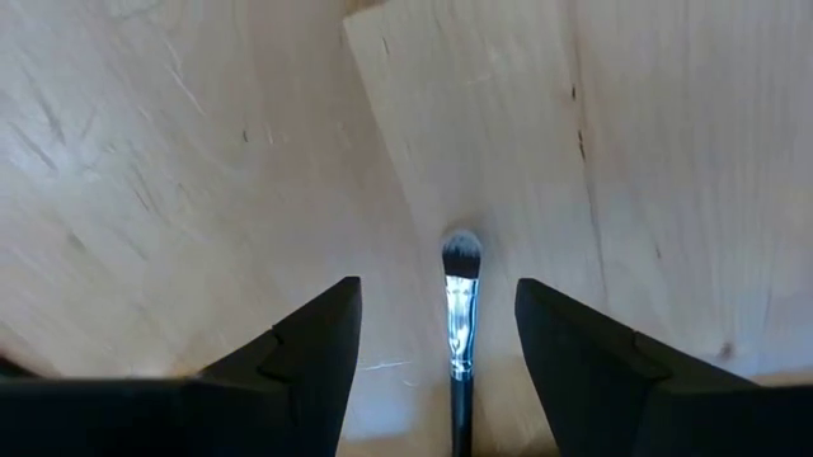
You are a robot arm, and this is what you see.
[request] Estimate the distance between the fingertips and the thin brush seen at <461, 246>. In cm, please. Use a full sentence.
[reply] Measured at the fingertips, my distance to the thin brush seen at <461, 246> is 1.5 centimetres.
